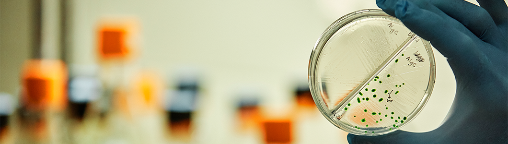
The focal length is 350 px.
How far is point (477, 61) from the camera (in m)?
0.260
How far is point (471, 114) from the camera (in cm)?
28.1
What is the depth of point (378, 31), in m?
0.255
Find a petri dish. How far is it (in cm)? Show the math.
Pixel: (370, 73)
Edge pixels: (309, 65), (433, 81)
Apparent size = √((433 − 309)² + (81 − 65)²) = 125 px
Real size ≈ 9.1 cm
Distance = focal length × real size / apparent size = 350 × 9.1 / 125 = 25.5 cm
